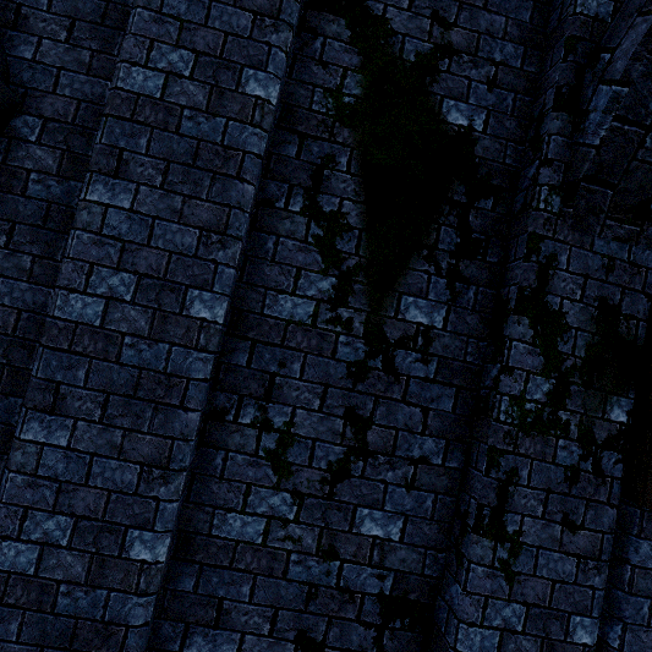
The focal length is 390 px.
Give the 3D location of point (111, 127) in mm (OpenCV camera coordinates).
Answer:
(-1347, -1244, 2371)

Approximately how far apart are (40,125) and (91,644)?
3.31 metres

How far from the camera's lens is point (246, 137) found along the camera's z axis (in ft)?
8.20

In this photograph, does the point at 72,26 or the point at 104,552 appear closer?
the point at 104,552

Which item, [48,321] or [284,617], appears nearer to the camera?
[48,321]

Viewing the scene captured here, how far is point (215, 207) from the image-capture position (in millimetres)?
2448

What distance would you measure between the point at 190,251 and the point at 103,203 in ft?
1.98

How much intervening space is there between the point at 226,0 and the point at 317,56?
2.32 feet

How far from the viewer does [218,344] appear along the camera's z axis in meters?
2.52

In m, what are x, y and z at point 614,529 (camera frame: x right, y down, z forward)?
(1.95, 1.38, 2.80)

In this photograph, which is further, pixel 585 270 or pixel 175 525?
pixel 585 270

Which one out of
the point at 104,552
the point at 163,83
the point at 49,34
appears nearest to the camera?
the point at 104,552

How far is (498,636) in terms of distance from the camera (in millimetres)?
2599

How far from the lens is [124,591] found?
2263 mm

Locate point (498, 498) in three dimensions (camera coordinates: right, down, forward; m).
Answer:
(1.12, 1.13, 2.64)

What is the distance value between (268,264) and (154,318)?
86cm

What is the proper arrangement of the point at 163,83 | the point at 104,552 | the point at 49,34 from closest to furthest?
the point at 104,552 → the point at 163,83 → the point at 49,34

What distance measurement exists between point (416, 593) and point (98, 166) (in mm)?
3572

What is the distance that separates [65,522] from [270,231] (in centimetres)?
223

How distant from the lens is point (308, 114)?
9.40 ft

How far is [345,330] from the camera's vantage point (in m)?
2.83

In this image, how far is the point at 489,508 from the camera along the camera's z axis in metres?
2.63

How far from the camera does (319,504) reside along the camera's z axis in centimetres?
275
